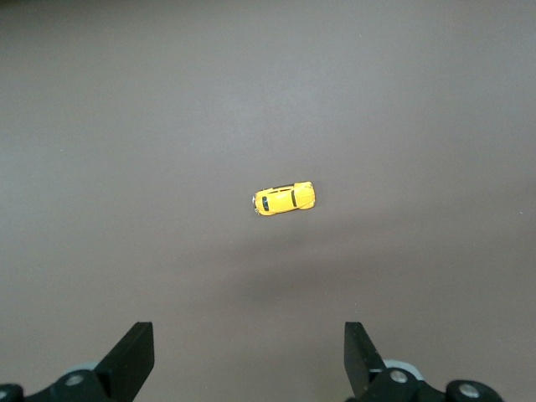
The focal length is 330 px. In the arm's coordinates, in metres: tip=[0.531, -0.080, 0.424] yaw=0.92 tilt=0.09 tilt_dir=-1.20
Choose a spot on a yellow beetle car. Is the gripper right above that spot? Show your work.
Yellow beetle car: pixel (283, 198)
Going straight down, the gripper lands at: (276, 202)
Gap right in the image ~ 0.013 m
Gap up in the image ~ 0.006 m
Image right, in the arm's axes = (cos(yaw), sin(yaw)) = (cos(0.92), sin(0.92)) = (0.606, 0.796)
Image up, in the arm's axes = (-sin(yaw), cos(yaw)) = (-0.796, 0.606)
Move = gap right * image right + gap up * image up = 0.013 * (0.606, 0.796) + 0.006 * (-0.796, 0.606) = (0.003, 0.014) m
Goal = tip + move = (0.531, -0.080) + (0.003, 0.014) = (0.534, -0.066) m
Distance to move = sqrt(0.003**2 + 0.014**2) = 0.014 m
Lined up (within 0.02 m)? 0.014 < 0.02, so yes
